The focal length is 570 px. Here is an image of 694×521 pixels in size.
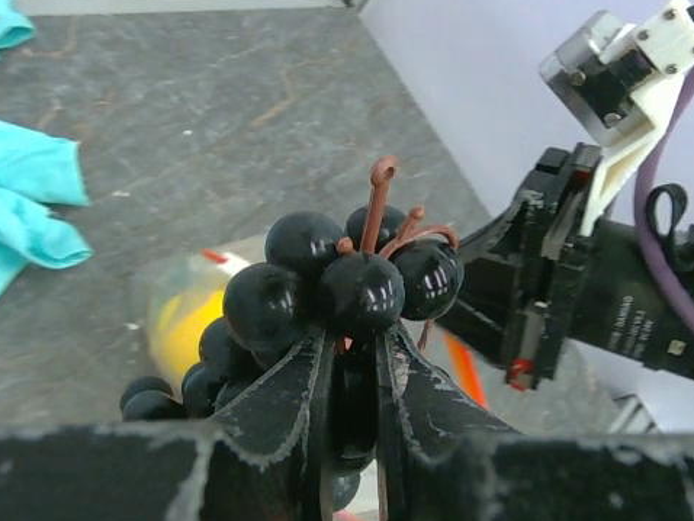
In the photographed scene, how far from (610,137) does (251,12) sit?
634 mm

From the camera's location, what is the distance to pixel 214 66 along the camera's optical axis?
0.653 meters

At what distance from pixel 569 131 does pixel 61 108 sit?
58.9 centimetres

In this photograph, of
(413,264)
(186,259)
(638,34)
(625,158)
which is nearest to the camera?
(413,264)

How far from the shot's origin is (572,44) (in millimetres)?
190

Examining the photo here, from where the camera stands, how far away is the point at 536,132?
2.474ft

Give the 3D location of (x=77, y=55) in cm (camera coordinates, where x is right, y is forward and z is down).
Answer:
(-26.8, 56.3, -20.4)

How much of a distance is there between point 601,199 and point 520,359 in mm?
83

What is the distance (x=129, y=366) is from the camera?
18.19 inches

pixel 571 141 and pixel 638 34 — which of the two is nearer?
pixel 638 34

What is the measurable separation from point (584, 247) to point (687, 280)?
48 millimetres

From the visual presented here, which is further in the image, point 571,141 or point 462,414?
point 571,141

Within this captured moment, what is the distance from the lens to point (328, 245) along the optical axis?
0.142 metres

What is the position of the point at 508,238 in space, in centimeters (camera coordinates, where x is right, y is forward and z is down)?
(7.1, 24.7, -1.0)

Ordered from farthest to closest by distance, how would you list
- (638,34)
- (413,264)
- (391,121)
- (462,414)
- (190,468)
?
(391,121) > (638,34) > (413,264) > (462,414) > (190,468)

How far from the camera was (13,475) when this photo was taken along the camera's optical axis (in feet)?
0.108

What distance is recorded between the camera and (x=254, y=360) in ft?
0.503

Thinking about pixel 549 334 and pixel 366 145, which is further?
pixel 366 145

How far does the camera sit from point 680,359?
224 mm

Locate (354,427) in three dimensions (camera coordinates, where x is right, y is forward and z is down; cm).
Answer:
(0.2, 12.5, 3.7)

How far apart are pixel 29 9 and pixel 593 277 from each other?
0.586 metres

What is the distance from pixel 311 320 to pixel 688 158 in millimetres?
657

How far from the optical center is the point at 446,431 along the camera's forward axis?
0.075 metres
